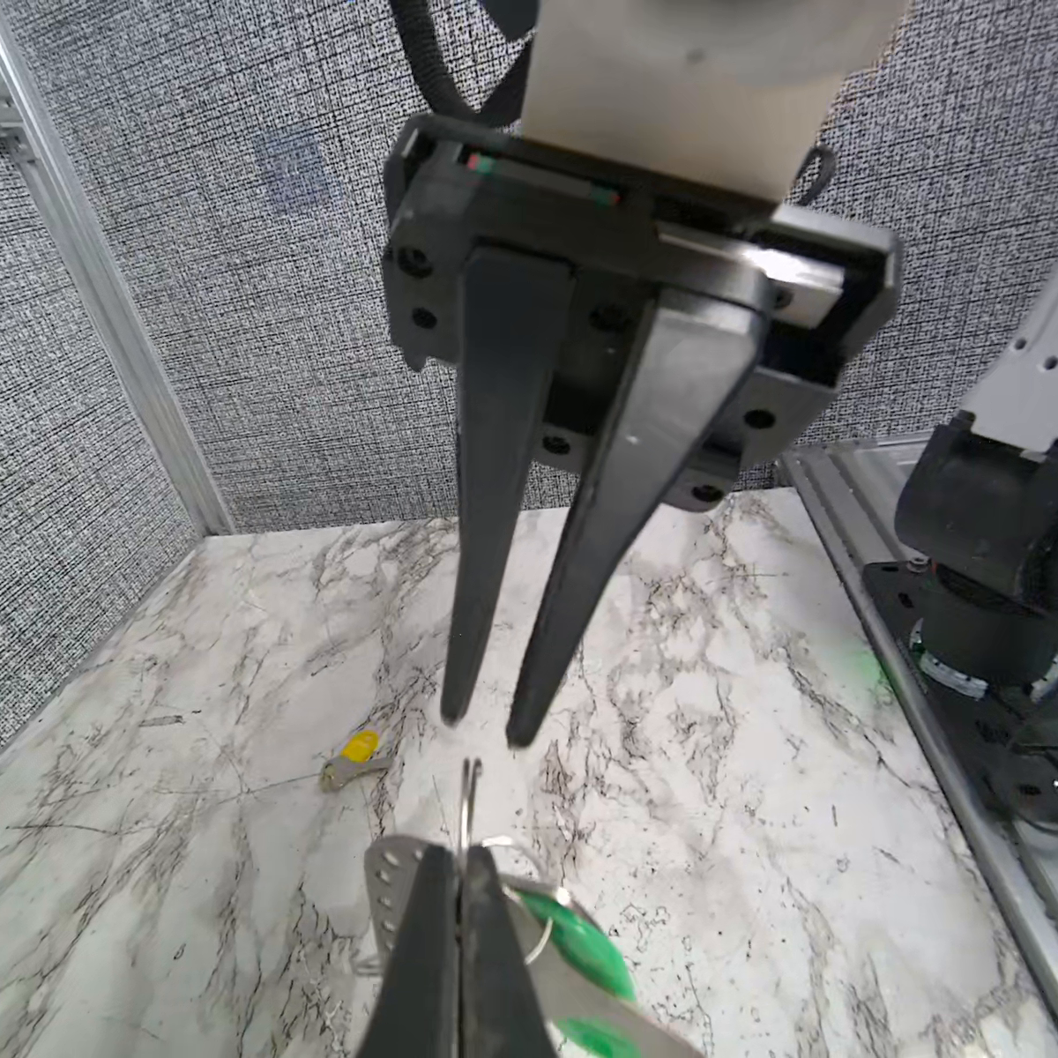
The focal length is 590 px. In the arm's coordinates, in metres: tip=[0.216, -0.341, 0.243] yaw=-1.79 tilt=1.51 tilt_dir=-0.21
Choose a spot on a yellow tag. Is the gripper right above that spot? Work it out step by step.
Yellow tag: pixel (364, 743)
Going straight down, the gripper lands: below the picture
Error right in the picture: about -0.113 m
Error up in the picture: about 0.253 m
Picture right, in the arm's axes = (cos(yaw), sin(yaw)) = (cos(-1.79), sin(-1.79)) = (-0.217, -0.976)
Picture up, in the arm's axes = (-sin(yaw), cos(yaw)) = (0.976, -0.217)
Move = error right * picture right + error up * picture up = -0.113 * (-0.217, -0.976) + 0.253 * (0.976, -0.217) = (0.271, 0.055) m
Target = tip + move = (0.216, -0.341) + (0.271, 0.055) = (0.487, -0.286) m
Length of the move = sqrt(0.271^2 + 0.055^2) = 0.277 m
Lined up (within 0.02 m)? 0.277 >= 0.02, so no
